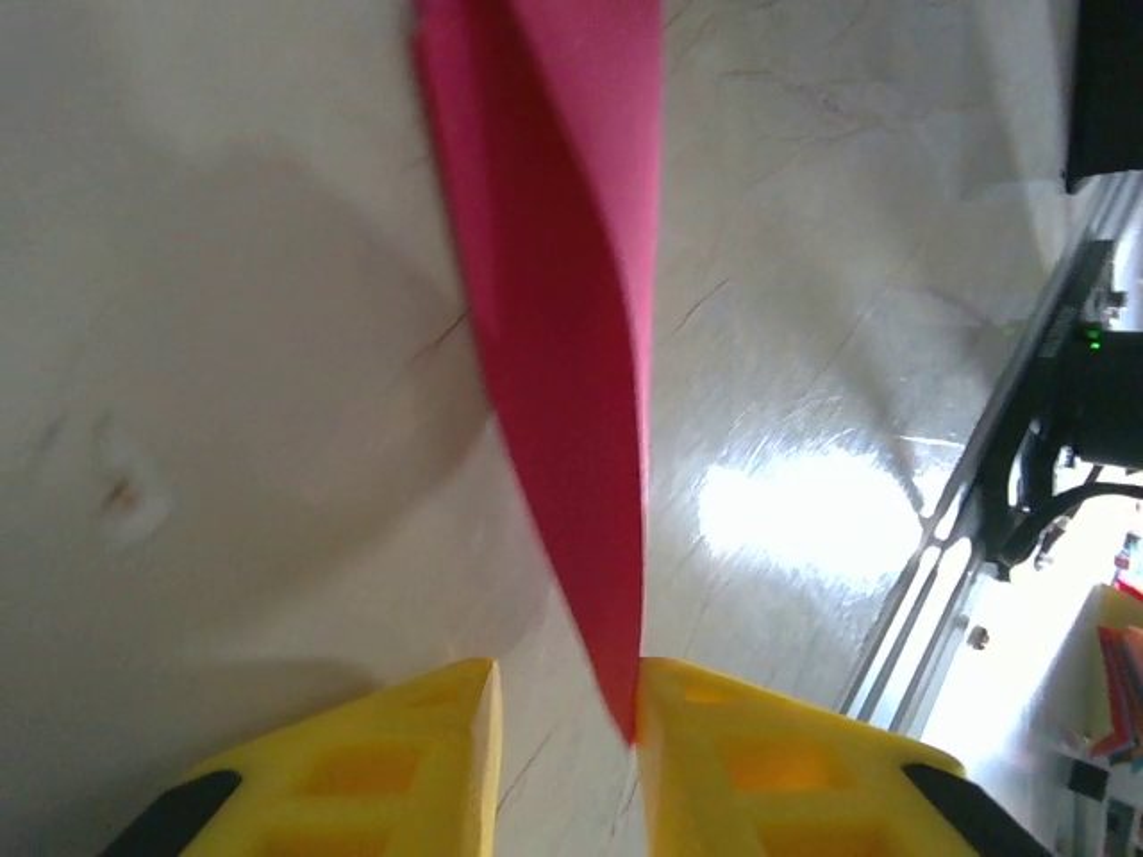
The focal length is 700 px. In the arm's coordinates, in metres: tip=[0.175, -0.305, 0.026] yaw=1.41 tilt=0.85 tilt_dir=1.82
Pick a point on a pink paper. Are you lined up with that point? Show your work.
Pink paper: at (542, 88)
Where the gripper would land if lowered vertically: (509, 668)
Gap right in the picture ~ 0.002 m
Gap up in the picture ~ 0.077 m
Picture right, in the arm's axes = (cos(yaw), sin(yaw)) = (cos(1.41), sin(1.41)) = (0.160, 0.987)
Picture up, in the arm's axes = (-sin(yaw), cos(yaw)) = (-0.987, 0.160)
Move = gap right * picture right + gap up * picture up = 0.002 * (0.160, 0.987) + 0.077 * (-0.987, 0.160) = (-0.076, 0.014) m
Goal = tip + move = (0.175, -0.305) + (-0.076, 0.014) = (0.099, -0.291) m
Distance to move = sqrt((-0.076)**2 + 0.014**2) = 0.077 m
Lined up (within 0.02 m)? 0.077 >= 0.02, so no
